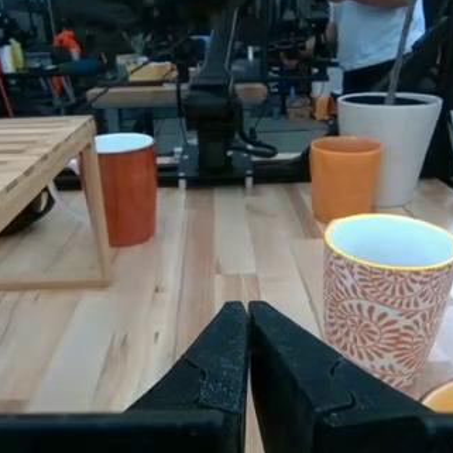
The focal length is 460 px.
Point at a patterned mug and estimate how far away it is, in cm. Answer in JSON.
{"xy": [391, 254], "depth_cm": 35.0}
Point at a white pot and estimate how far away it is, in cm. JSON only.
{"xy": [398, 124], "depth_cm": 62.5}
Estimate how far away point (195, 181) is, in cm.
79.8
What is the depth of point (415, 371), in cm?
34.6
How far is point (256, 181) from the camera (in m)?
0.823
